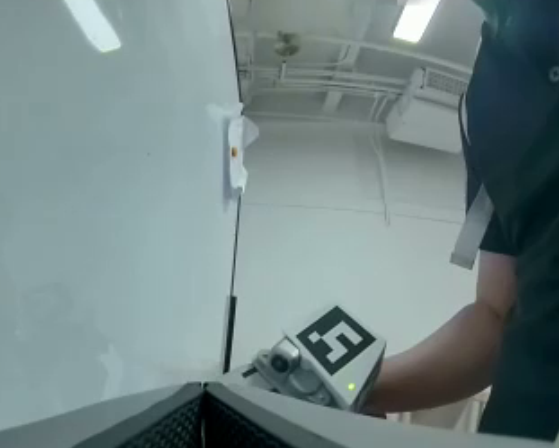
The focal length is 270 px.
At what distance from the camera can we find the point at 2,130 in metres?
0.06

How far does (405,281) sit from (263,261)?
132.0cm

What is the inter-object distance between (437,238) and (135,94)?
9.947 feet

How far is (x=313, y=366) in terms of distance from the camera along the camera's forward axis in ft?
0.69

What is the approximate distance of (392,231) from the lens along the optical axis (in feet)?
8.61

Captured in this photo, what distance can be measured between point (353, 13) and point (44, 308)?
8.301 ft

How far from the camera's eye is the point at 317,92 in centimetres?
269.7

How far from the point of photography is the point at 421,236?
265.5cm

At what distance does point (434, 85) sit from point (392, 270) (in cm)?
163.3

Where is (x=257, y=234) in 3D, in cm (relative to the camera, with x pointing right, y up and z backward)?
(-18.8, -9.5, -242.5)

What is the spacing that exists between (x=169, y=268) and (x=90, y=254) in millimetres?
134

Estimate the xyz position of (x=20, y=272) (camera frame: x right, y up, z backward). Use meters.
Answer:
(-0.096, -0.017, -0.072)

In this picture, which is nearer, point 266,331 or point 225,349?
point 225,349

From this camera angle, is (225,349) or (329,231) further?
(329,231)

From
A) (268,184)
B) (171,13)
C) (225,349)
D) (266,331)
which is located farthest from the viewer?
(268,184)

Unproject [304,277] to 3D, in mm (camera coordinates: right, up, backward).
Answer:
(224, -460, -2355)

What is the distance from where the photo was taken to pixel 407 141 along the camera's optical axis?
2.82 meters

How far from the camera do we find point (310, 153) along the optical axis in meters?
2.78

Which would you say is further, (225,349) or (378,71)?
(378,71)

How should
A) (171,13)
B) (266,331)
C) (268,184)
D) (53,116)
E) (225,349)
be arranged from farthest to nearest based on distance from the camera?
(268,184) > (266,331) > (225,349) > (171,13) > (53,116)

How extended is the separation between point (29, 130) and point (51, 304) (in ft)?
0.25

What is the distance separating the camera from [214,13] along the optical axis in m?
0.40

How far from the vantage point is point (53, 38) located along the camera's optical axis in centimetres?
7.8
